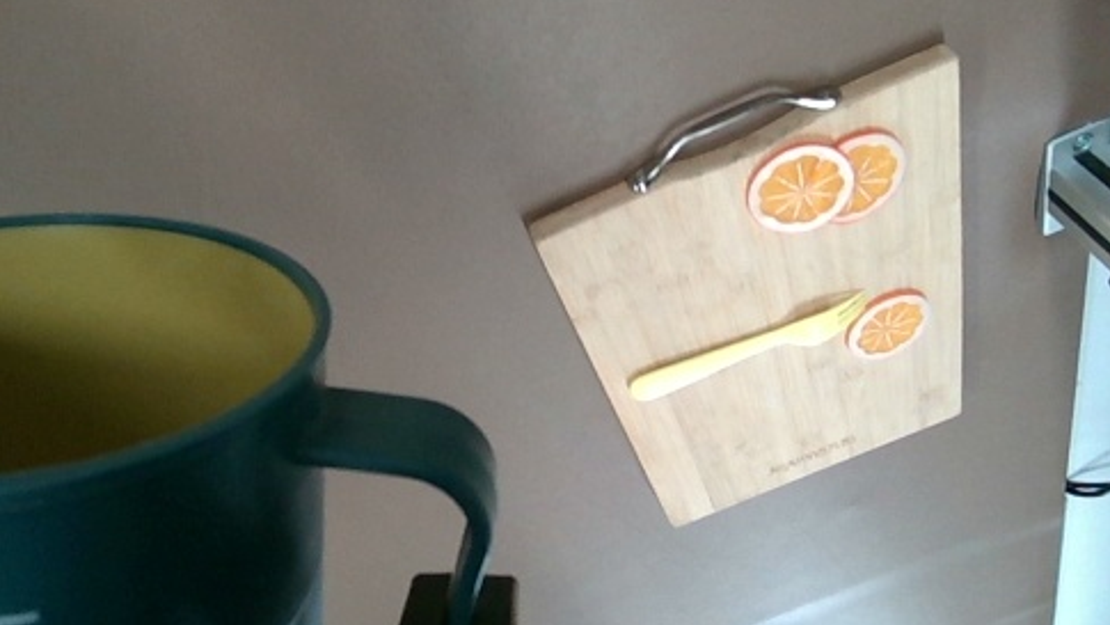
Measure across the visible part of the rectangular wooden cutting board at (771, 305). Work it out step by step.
Actual span: about 23.9 cm
Edge pixels: (599, 381), (960, 223)
Apparent span = sqrt((960 - 599)^2 + (381 - 223)^2) = 394 px
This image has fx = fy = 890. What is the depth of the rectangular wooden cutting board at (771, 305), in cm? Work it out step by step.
Distance = focal length * actual span / apparent span = 890 * 23.9 / 394 = 54.0 cm
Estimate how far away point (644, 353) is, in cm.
55.4
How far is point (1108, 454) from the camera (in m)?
0.808
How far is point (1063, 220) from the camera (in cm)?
54.0
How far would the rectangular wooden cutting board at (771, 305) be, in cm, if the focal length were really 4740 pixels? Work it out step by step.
Distance = focal length * actual span / apparent span = 4740 * 23.9 / 394 = 287.5 cm
